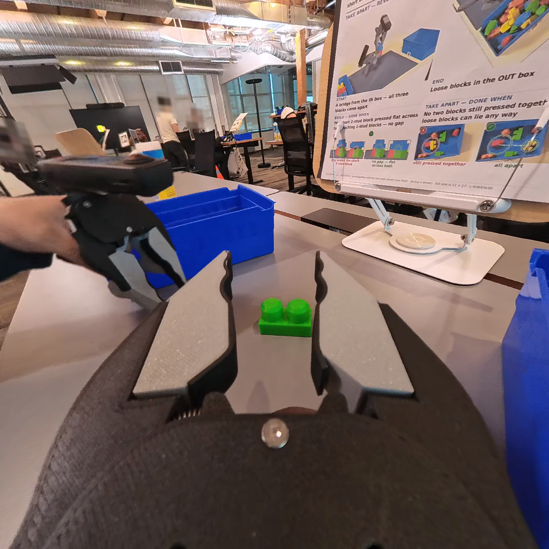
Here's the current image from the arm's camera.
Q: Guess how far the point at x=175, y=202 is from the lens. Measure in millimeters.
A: 527 mm
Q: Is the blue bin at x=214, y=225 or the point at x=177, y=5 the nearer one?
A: the blue bin at x=214, y=225
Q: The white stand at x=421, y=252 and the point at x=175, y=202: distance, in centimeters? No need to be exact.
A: 51 cm
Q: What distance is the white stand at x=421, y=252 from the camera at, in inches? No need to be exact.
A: 15 in
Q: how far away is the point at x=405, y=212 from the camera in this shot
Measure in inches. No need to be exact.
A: 95 in
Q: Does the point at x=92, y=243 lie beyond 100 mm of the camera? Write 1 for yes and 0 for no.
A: 1
